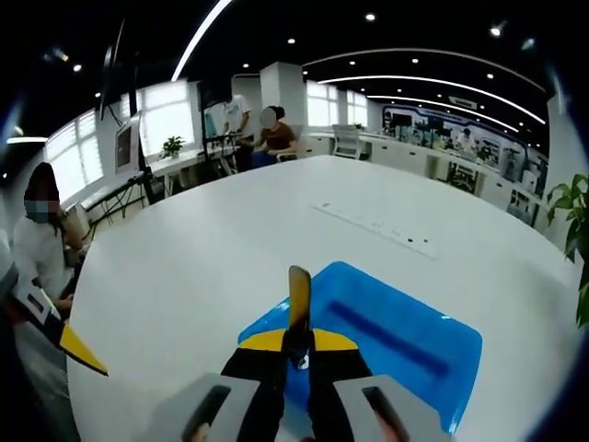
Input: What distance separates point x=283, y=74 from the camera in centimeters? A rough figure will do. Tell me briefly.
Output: 271 centimeters.
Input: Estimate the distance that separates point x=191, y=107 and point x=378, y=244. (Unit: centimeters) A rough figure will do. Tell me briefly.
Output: Approximately 409 centimeters.
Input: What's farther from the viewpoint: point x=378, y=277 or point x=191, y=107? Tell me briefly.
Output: point x=191, y=107
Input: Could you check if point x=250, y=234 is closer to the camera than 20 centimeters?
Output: No
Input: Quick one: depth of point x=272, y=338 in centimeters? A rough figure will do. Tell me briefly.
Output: Approximately 9 centimeters.
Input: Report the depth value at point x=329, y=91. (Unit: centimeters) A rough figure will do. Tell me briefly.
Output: Estimated at 409 centimeters.
